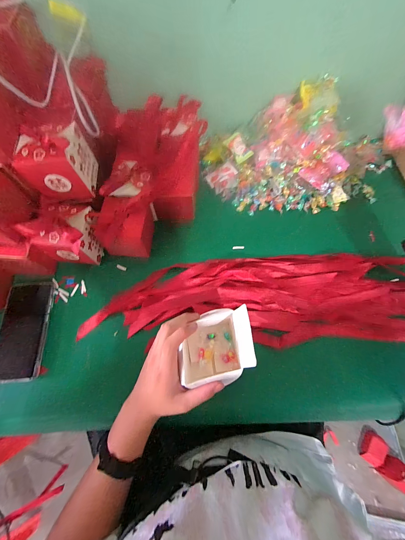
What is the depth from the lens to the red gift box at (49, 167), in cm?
36.2
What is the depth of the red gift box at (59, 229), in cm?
40.5
